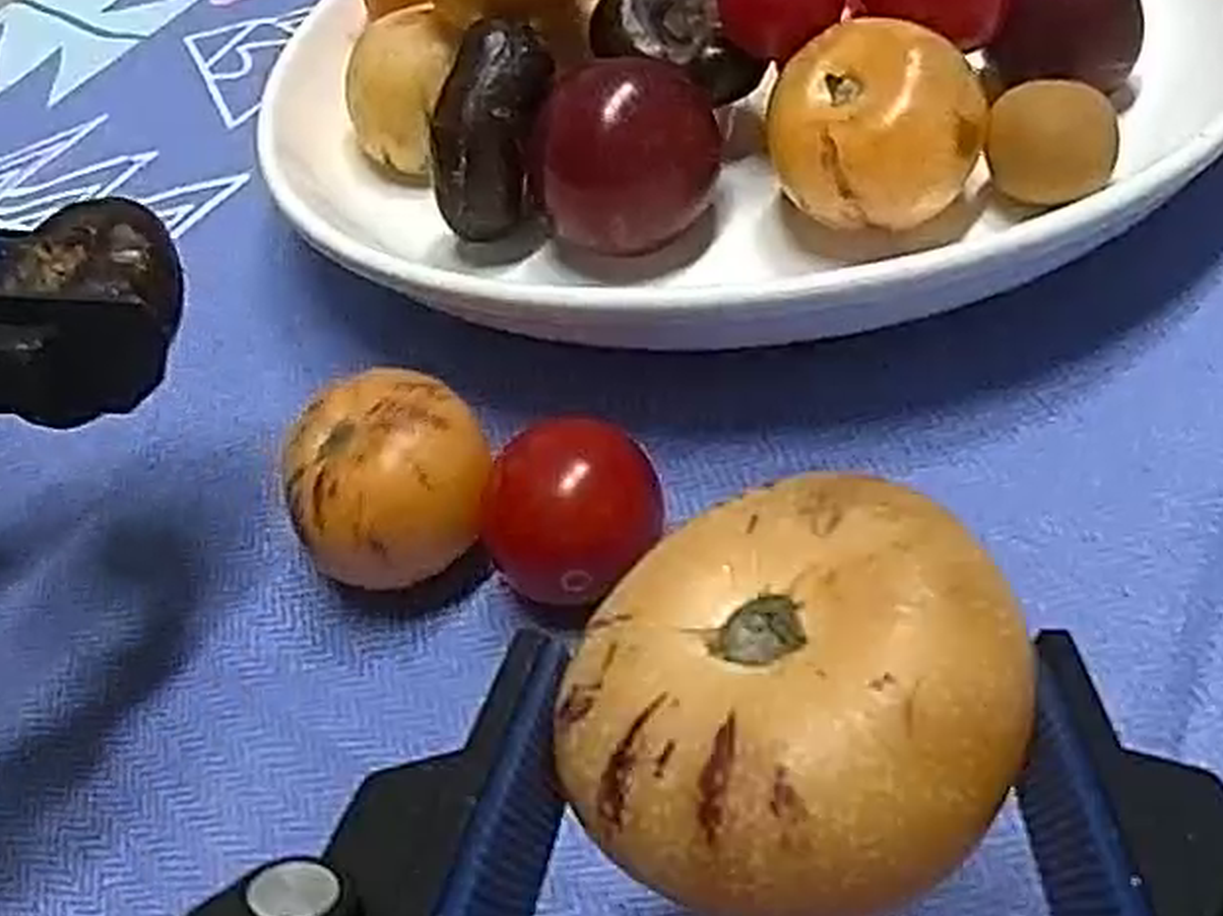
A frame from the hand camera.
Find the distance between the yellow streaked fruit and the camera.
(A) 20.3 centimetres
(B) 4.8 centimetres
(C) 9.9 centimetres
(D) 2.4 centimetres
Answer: (C)
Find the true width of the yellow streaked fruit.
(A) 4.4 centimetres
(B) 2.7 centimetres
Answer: (A)
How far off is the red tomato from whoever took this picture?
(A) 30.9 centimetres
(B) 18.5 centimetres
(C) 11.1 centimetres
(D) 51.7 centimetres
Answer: (B)
